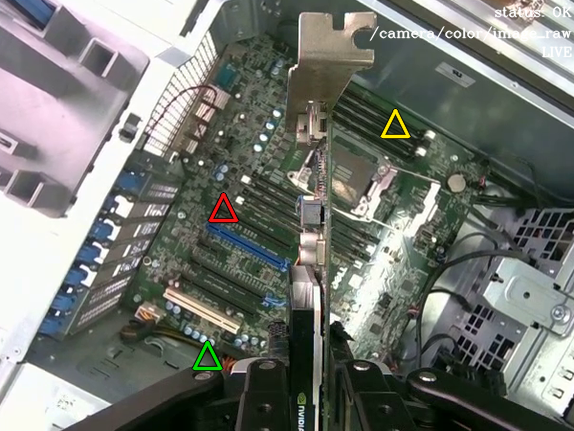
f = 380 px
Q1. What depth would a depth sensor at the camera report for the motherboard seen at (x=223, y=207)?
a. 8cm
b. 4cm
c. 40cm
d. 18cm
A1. c. 40cm

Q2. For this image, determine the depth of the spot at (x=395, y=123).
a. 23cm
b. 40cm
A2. b. 40cm

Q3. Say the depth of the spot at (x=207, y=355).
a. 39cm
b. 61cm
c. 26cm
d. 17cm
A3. a. 39cm

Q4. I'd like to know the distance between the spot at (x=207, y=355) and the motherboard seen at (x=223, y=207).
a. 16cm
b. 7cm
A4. a. 16cm

